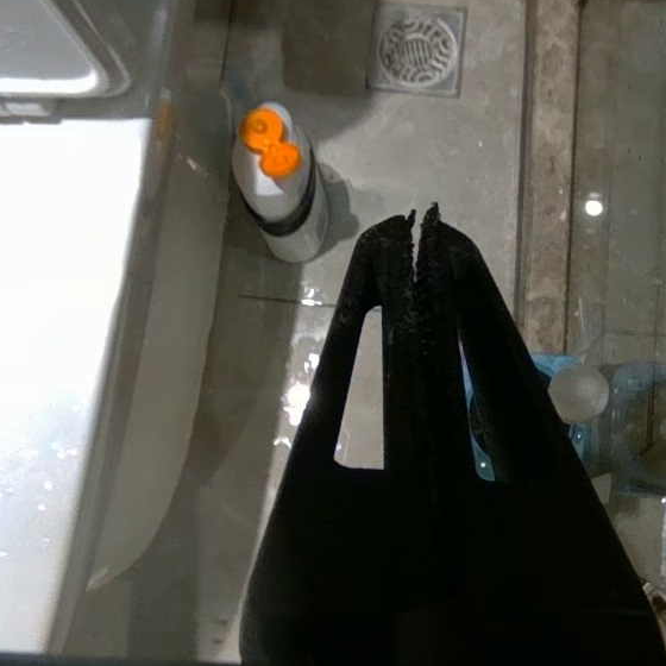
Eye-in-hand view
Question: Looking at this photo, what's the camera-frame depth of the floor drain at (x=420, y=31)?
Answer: Around 826 millimetres.

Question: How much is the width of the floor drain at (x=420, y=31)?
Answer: Around 95 millimetres.

